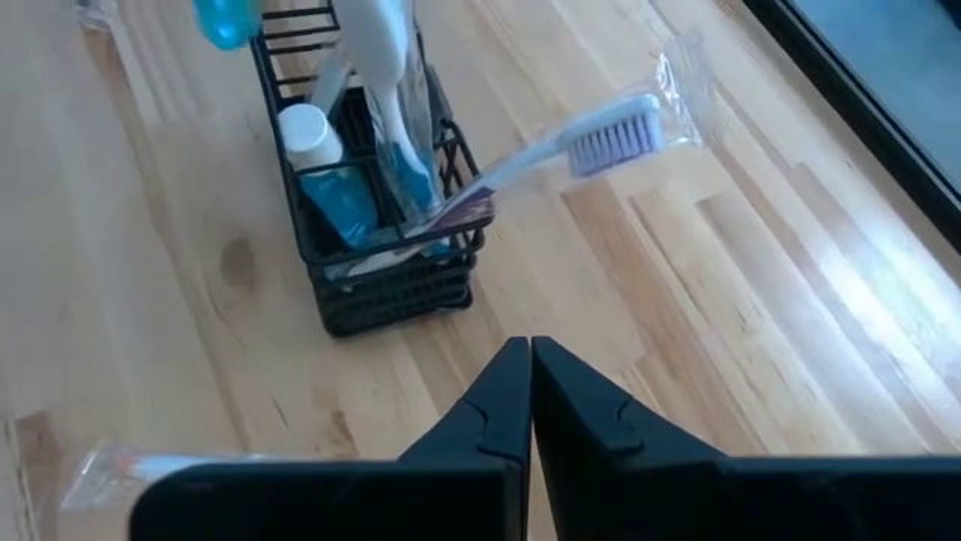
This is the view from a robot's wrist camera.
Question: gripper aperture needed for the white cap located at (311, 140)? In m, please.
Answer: 0.019 meters or so.

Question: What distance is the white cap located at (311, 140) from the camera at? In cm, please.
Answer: The depth is 18.9 centimeters.

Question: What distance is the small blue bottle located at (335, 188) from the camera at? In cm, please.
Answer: Looks like 22.0 centimeters.

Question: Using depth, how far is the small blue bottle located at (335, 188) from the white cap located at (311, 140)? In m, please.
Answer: ~0.034 meters

